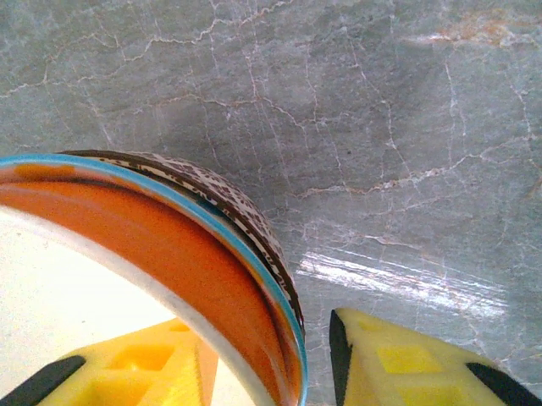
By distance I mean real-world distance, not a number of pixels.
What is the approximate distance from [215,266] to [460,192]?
0.352 ft

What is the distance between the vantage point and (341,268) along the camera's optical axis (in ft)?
0.511

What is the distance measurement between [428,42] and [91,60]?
13.2 cm

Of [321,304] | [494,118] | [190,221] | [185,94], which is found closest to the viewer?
[190,221]

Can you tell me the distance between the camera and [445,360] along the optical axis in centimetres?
6.3

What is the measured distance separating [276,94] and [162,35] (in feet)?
0.166

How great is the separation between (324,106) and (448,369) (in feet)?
0.317

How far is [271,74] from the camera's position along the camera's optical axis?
0.128 meters

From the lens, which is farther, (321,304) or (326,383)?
(326,383)

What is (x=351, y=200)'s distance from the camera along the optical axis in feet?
0.464

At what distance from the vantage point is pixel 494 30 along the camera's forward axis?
107 millimetres

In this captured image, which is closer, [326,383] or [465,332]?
[465,332]

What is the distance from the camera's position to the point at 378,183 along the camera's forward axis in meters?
0.136

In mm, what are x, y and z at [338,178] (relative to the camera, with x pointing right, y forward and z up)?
(30, 139, 10)

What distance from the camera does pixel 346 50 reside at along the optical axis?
0.119 metres

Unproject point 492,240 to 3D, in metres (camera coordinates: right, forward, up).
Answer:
(0.093, 0.135, -0.015)

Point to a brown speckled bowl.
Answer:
(229,199)

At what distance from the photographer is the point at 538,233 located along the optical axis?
0.427 feet

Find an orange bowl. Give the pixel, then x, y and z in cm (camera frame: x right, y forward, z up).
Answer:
[170,245], at (-1.9, 6.5, -0.8)
